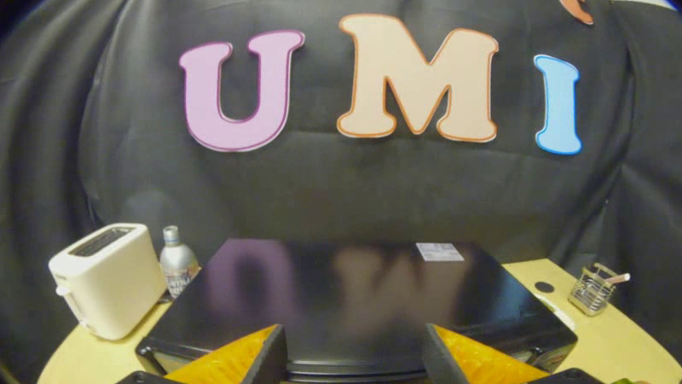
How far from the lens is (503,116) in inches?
21.70

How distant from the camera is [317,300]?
206mm

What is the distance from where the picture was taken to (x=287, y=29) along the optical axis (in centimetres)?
50.4

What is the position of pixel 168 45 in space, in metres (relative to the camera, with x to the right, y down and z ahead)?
(-0.448, -0.445, 0.512)

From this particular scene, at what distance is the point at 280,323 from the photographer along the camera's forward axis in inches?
6.86

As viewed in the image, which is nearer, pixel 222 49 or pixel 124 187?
pixel 222 49

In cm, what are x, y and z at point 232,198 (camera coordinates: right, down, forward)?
(-25.0, 1.2, 60.9)

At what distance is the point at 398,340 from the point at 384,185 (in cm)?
45.8

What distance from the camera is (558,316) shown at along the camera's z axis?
365 mm

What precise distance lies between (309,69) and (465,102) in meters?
0.341

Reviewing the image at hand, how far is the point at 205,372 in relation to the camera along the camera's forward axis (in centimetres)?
7.9

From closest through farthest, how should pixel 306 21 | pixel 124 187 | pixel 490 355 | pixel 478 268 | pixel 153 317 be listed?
pixel 490 355 < pixel 478 268 < pixel 153 317 < pixel 306 21 < pixel 124 187

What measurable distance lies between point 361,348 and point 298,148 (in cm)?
48.9

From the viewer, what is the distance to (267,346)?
0.366 feet

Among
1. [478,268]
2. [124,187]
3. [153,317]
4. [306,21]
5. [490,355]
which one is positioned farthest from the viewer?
[124,187]

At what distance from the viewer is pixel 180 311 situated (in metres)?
0.174

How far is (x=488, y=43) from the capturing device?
0.501 m

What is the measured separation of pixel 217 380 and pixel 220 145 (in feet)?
1.920

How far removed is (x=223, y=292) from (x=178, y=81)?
1.990 ft

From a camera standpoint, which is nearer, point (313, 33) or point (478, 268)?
point (478, 268)

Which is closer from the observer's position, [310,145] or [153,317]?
[153,317]

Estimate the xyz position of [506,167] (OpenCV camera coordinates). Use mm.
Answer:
(390, -76, 579)

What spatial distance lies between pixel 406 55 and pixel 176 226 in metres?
0.701
